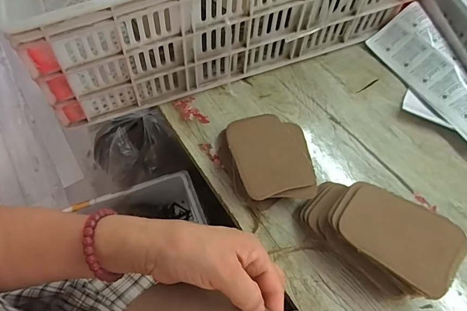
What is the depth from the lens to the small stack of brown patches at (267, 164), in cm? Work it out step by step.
Edges: (219, 157), (311, 158)
True size across the line of sight ≈ 12.1 cm
Size in the image = sqrt((311 - 219)^2 + (158 - 157)^2) = 92 px
Focal length ≈ 350 px
Distance = focal length * true size / size in the image = 350 * 12.1 / 92 = 46.0 cm
